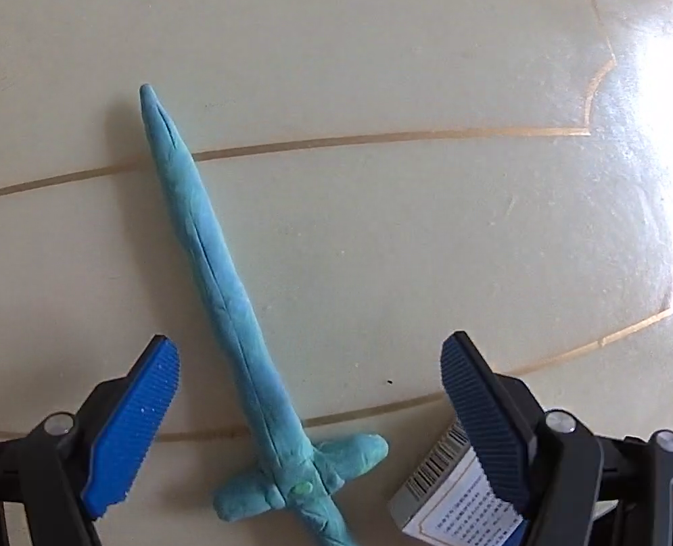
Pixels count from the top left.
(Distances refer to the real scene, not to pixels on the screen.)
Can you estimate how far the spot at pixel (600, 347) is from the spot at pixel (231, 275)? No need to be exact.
170 mm

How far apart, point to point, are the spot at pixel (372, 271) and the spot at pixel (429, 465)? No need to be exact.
79 mm

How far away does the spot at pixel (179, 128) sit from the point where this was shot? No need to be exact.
135 mm

